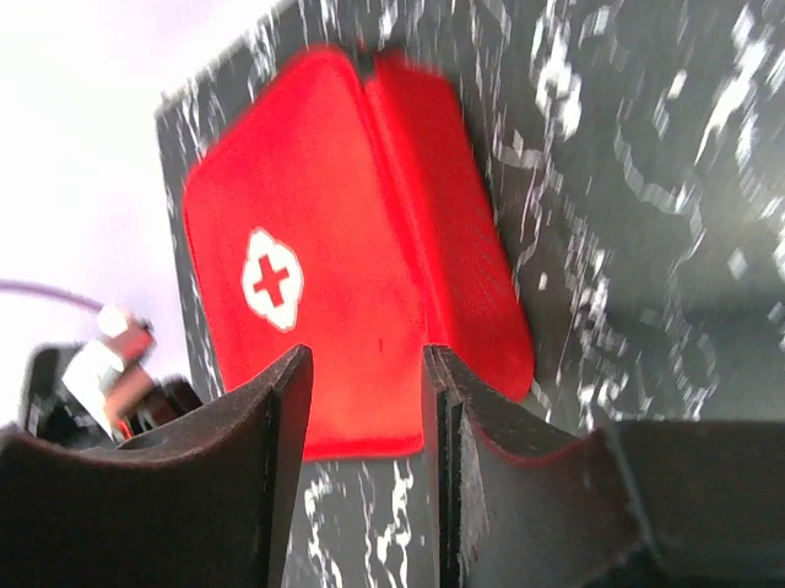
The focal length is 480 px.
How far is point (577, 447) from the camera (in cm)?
4.1
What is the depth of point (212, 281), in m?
0.384
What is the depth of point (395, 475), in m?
0.414
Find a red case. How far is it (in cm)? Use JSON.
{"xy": [341, 232], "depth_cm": 28.7}
